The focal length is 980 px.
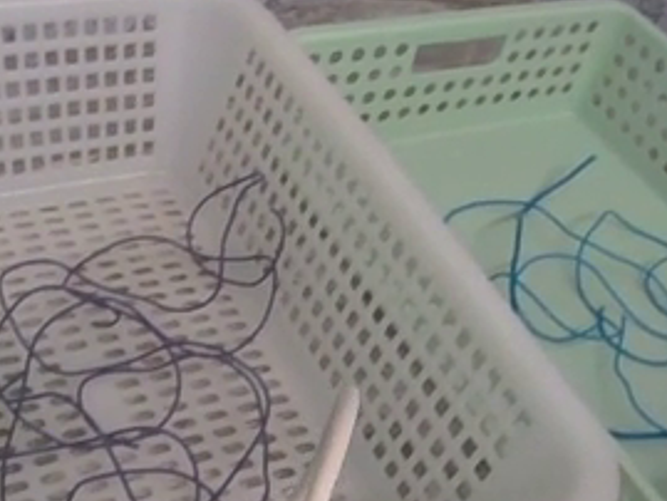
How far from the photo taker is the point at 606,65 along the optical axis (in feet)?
2.194

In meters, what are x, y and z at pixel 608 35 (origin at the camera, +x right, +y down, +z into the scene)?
(0.176, -0.137, 0.659)

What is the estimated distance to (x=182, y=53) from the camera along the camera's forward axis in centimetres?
51.5

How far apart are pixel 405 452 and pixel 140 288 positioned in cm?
15.7

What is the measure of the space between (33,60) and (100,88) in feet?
0.127

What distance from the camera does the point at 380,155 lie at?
0.433m

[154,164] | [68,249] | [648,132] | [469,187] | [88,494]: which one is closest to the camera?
[88,494]

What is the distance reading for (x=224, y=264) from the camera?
50.4cm

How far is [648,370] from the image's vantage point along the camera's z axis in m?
0.526

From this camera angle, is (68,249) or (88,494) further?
(68,249)

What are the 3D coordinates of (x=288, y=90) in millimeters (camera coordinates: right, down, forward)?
(-22, -76, 476)

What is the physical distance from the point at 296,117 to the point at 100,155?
0.117 meters

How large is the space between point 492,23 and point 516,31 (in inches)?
0.91

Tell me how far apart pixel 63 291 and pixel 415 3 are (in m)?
0.416

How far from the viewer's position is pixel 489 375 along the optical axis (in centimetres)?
37.9

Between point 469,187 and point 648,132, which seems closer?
point 469,187

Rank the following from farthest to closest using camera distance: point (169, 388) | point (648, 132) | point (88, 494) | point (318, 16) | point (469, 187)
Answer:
1. point (318, 16)
2. point (648, 132)
3. point (469, 187)
4. point (169, 388)
5. point (88, 494)

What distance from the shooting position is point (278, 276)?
0.483 metres

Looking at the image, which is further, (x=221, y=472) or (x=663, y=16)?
(x=663, y=16)

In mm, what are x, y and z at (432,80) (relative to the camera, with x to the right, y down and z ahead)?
(59, -102, 610)

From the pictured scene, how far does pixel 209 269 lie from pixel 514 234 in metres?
0.190

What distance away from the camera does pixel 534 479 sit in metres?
0.355

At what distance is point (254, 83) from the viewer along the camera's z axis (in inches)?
19.61
